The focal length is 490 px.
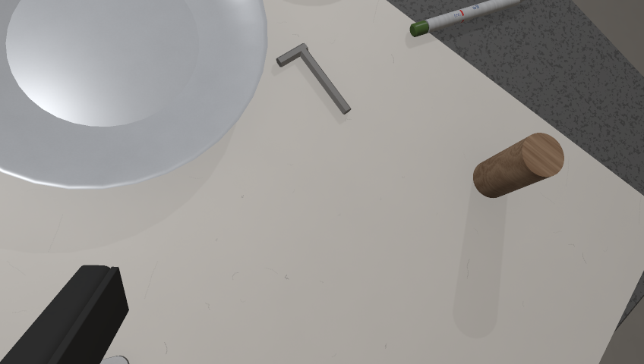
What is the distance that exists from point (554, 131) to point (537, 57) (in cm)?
5.8

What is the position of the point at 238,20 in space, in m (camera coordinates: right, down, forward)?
(-0.053, -0.102, 0.310)

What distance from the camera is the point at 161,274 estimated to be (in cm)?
28.2

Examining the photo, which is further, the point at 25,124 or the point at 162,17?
the point at 162,17

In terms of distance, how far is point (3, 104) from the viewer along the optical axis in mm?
280

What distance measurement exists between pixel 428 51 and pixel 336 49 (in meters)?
0.07

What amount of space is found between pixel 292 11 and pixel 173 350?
0.23m

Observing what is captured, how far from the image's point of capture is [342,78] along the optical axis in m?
0.33

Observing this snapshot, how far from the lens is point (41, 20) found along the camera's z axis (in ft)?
0.98

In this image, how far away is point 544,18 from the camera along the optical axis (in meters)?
0.37

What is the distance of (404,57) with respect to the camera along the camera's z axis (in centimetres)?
34.3

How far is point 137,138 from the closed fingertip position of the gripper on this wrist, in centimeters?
23.8

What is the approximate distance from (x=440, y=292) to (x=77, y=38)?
0.27 metres

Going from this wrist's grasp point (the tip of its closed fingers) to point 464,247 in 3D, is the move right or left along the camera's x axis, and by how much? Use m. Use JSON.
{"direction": "right", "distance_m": 0.080}

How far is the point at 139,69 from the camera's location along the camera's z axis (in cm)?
30.4

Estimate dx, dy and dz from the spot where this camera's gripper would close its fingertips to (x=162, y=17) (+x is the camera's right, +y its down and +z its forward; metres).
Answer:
(-0.114, -0.126, 0.225)

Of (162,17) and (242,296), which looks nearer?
(242,296)

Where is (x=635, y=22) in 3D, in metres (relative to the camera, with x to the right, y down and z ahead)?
(0.770, -0.392, 1.208)

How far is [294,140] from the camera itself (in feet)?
1.03

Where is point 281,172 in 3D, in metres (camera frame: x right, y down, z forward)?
(-0.025, -0.006, 0.309)

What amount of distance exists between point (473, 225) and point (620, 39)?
112.6 cm

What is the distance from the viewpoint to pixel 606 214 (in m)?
0.34

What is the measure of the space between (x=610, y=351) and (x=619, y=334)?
0.135 feet

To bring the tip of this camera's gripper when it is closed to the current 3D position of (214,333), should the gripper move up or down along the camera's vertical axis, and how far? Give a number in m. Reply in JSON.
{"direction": "down", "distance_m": 0.065}

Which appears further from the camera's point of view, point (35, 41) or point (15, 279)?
point (35, 41)
